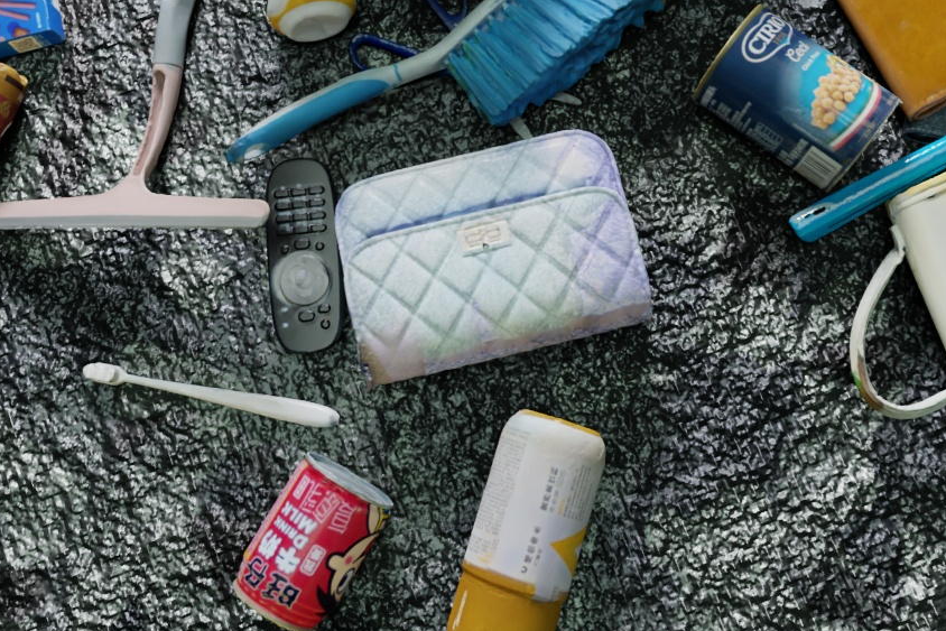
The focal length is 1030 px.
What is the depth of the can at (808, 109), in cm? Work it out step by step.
Edges: (721, 48), (865, 148)
Physical span across the view: about 11.5 cm
Span in pixels = sqrt((865 - 721)^2 + (148 - 48)^2) = 175 px
Distance = focal length * physical span / span in pixels = 1030 * 11.5 / 175 = 67.7 cm
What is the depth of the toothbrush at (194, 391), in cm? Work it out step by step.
Edges: (82, 371), (339, 420)
Physical span across the view: about 17.7 cm
Span in pixels = sqrt((339 - 82)^2 + (420 - 371)^2) = 262 px
Distance = focal length * physical span / span in pixels = 1030 * 17.7 / 262 = 69.6 cm
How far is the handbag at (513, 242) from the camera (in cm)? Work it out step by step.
Edges: (343, 286), (632, 218)
Physical span across the view: about 19.3 cm
Span in pixels = sqrt((632 - 343)^2 + (286 - 218)^2) = 297 px
Distance = focal length * physical span / span in pixels = 1030 * 19.3 / 297 = 66.9 cm
